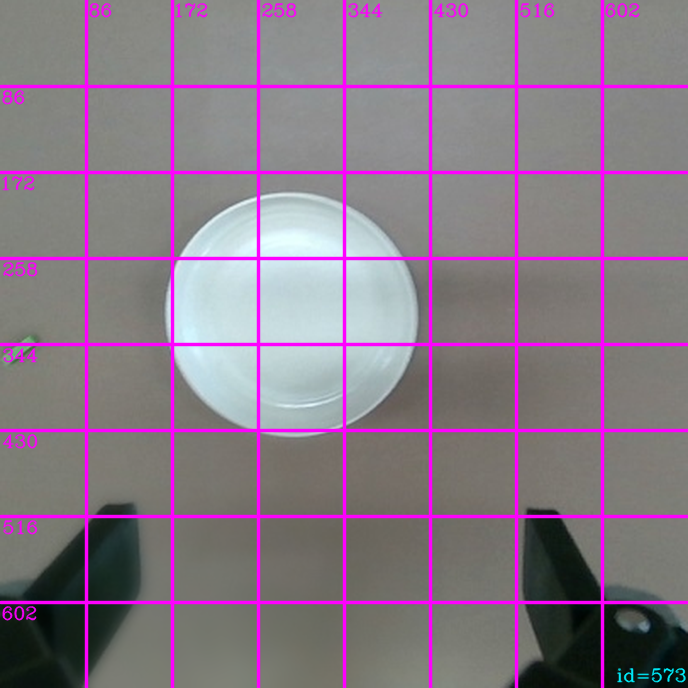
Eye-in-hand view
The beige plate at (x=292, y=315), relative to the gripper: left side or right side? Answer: Left.
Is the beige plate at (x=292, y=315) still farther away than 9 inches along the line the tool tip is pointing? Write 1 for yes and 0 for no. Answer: 1
